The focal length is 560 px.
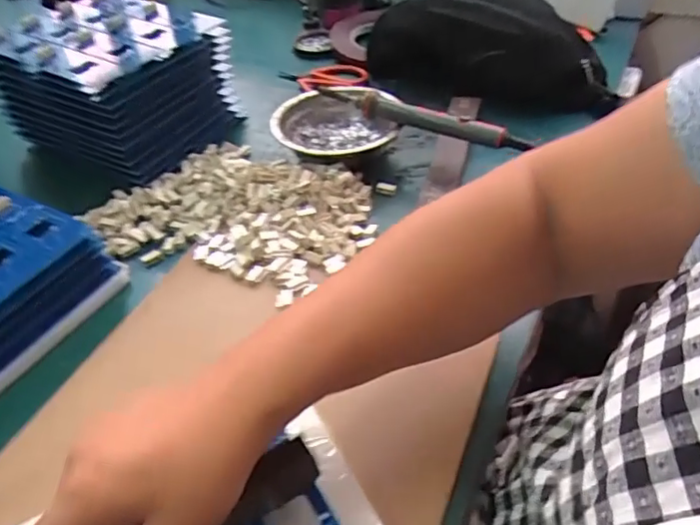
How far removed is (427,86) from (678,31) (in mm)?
341

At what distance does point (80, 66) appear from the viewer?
0.492 m

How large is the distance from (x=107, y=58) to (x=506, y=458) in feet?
1.502

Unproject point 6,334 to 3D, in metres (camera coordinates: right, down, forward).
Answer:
(-0.240, 0.051, 0.393)

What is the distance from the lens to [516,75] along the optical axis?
56.7 centimetres

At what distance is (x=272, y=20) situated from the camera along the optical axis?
32.44 inches

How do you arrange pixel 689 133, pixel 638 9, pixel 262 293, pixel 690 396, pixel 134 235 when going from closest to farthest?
pixel 690 396 → pixel 689 133 → pixel 262 293 → pixel 134 235 → pixel 638 9

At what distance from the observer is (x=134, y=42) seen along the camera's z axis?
1.689ft

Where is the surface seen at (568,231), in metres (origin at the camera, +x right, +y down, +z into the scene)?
(0.115, -0.017, 0.295)

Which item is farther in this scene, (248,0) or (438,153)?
(248,0)

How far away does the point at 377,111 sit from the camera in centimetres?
52.3

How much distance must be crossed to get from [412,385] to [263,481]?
12.0 cm

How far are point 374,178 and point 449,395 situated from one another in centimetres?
23.3

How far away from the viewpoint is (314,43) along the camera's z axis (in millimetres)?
698

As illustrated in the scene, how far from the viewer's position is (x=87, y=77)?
18.70 inches

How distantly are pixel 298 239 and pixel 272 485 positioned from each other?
22.5 centimetres

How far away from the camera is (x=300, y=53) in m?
0.692

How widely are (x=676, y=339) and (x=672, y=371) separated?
0.047ft

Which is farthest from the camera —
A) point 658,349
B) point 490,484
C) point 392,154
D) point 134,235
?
point 392,154

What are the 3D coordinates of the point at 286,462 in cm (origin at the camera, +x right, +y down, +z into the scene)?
(-3.2, 10.1, 28.2)

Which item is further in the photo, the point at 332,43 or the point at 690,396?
the point at 332,43

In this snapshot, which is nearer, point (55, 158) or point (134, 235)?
point (134, 235)

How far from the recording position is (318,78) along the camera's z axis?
65.1 cm
